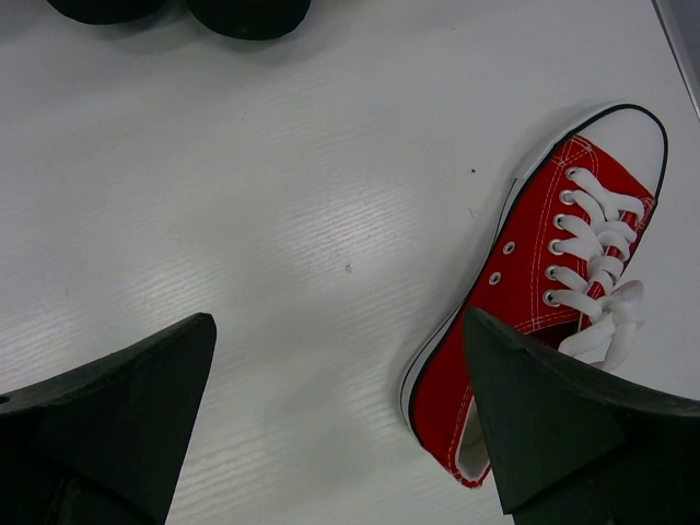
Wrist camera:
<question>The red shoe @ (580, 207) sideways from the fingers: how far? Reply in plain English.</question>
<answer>The sideways correction needed to align the end effector with the red shoe @ (580, 207) is 13.4 cm right.</answer>
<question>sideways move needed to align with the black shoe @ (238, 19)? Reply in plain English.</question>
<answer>Seen from the wrist camera, the black shoe @ (238, 19) is offset from the fingertips by 5.4 cm left.</answer>
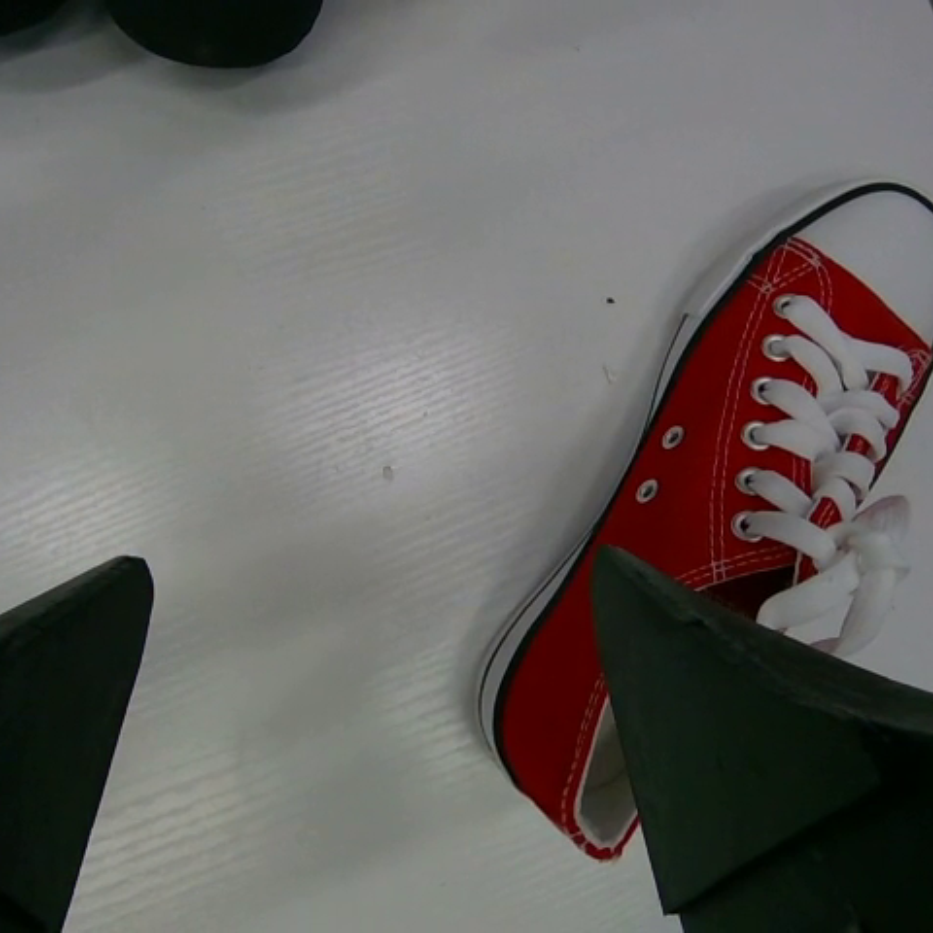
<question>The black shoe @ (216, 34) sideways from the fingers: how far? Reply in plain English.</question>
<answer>The sideways correction needed to align the end effector with the black shoe @ (216, 34) is 4.7 cm left.</answer>
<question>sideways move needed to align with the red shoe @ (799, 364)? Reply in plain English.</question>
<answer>Seen from the wrist camera, the red shoe @ (799, 364) is offset from the fingertips by 13.4 cm right.</answer>
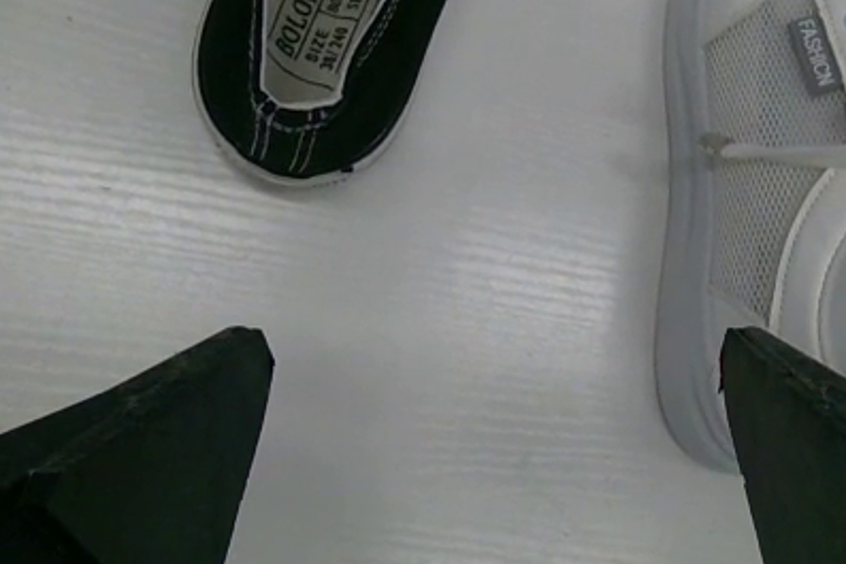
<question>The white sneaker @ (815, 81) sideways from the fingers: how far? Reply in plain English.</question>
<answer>The sideways correction needed to align the end effector with the white sneaker @ (815, 81) is 9.6 cm right.</answer>
